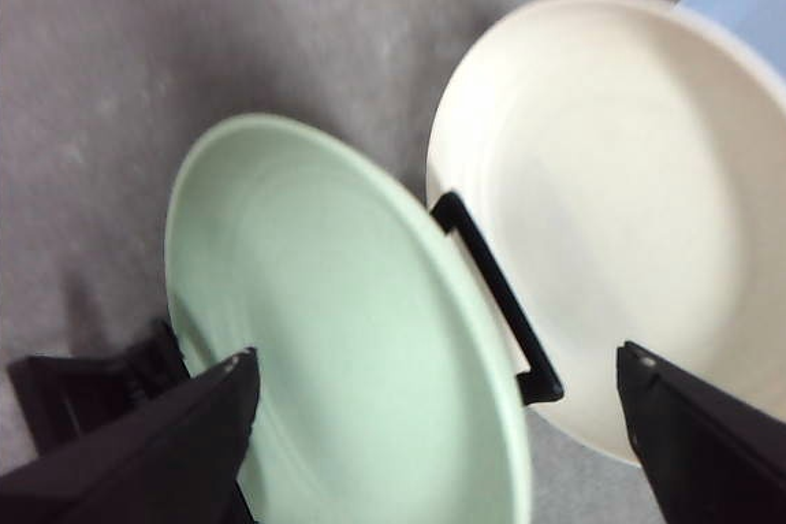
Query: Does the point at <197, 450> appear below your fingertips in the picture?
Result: Yes
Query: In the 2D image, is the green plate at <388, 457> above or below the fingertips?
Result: Below
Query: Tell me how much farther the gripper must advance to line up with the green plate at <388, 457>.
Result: 2.9in
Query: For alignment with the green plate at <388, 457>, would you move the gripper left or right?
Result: Left
